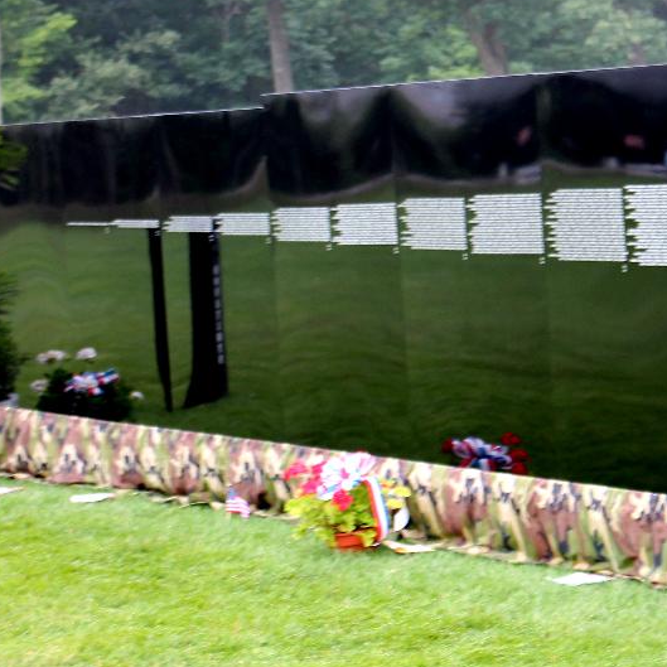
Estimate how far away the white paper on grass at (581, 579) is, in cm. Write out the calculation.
Endpoints: (553, 582), (606, 575)
Real span ≈ 24.6 cm
Span in pixels = √((606 − 553)² + (582 − 575)²) = 53 px
Focal length ≈ 1660 px
Depth = focal length × real span / span in pixels = 1660 × 24.6 / 53 = 770.5 cm
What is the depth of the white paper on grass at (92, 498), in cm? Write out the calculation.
Endpoints: (68, 499), (115, 496)
Real span ≈ 29.0 cm
Span in pixels = √((115 − 68)² + (499 − 496)²) = 47 px
Depth = focal length × real span / span in pixels = 1660 × 29.0 / 47 = 1024.3 cm
